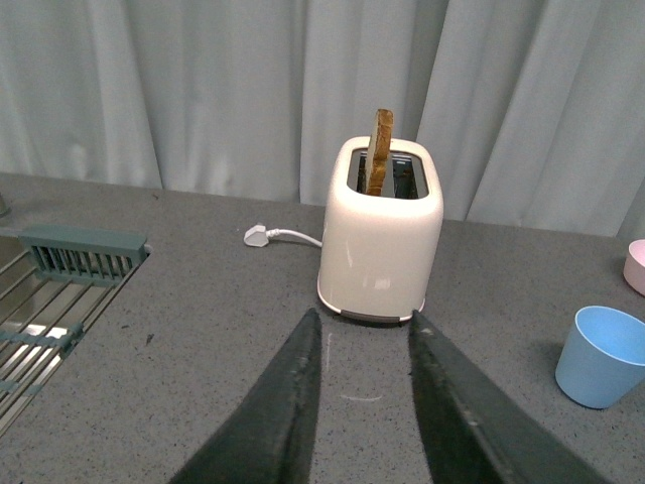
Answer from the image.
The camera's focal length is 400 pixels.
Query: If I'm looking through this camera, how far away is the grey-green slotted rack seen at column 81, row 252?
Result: Around 620 mm.
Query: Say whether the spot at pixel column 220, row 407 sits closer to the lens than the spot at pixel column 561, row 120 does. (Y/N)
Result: Y.
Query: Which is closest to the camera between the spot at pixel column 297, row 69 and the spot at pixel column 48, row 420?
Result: The spot at pixel column 48, row 420.
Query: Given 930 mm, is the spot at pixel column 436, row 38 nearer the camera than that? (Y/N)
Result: Y.
